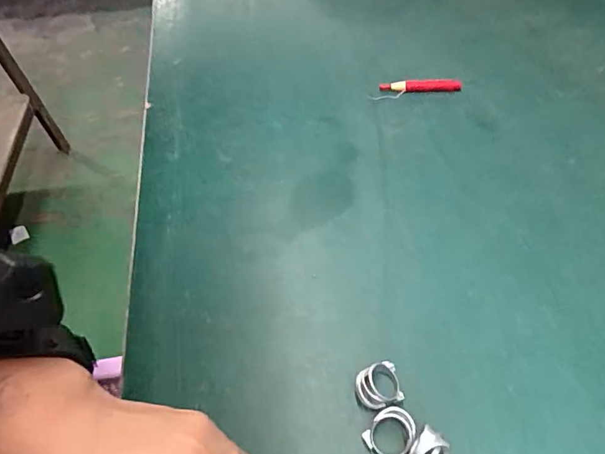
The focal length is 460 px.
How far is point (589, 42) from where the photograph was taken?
452 millimetres

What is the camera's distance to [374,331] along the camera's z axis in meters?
0.27

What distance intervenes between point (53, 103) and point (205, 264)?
4.811ft

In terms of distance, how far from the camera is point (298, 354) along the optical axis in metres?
0.27

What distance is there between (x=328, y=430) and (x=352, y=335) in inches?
2.11

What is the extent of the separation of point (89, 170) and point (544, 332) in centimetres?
132.8

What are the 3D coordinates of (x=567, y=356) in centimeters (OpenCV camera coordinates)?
(15.2, 7.5, 25.5)

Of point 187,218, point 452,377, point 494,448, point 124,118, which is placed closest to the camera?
point 494,448

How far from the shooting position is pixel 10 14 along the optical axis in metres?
1.71

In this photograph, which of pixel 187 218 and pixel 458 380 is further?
pixel 187 218

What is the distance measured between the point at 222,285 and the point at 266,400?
0.08m

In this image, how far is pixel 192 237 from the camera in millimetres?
325

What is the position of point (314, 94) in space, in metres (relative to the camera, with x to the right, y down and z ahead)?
(0.011, -0.121, 0.422)

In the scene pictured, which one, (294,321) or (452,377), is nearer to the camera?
(452,377)

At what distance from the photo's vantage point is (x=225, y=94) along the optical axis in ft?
1.39

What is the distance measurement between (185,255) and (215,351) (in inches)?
2.86

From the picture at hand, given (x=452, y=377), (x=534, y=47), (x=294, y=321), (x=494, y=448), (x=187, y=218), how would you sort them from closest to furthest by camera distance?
1. (x=494, y=448)
2. (x=452, y=377)
3. (x=294, y=321)
4. (x=187, y=218)
5. (x=534, y=47)

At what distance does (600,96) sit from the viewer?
407 millimetres

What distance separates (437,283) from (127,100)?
5.321 feet

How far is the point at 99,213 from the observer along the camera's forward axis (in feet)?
4.25

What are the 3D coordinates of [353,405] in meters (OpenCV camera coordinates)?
(0.028, 0.097, 0.250)

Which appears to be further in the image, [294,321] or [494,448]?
[294,321]

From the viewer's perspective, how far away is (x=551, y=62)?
1.443ft
